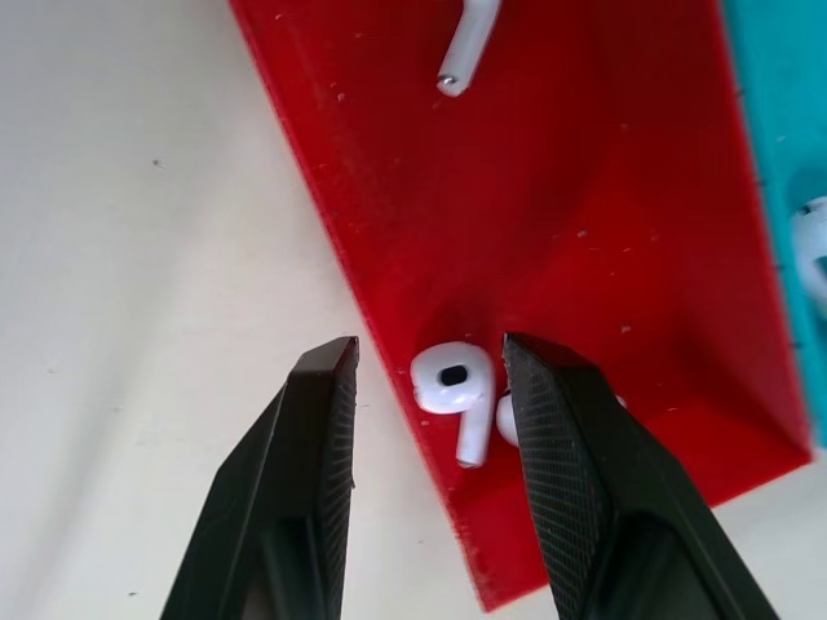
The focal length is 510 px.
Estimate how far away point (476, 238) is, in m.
0.117
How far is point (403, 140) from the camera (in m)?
0.111
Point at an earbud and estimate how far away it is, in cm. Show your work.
Location: (452, 373)
Endpoints: (419, 404), (492, 404)
Size in the image = 492 − 419 = 73 px
True size ≈ 1.7 cm
Distance from the camera = focal length × true size ÷ size in the image = 510 × 1.7 ÷ 73 = 11.9 cm
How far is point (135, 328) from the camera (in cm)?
11.8
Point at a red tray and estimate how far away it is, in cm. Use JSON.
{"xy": [570, 203], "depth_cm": 11.7}
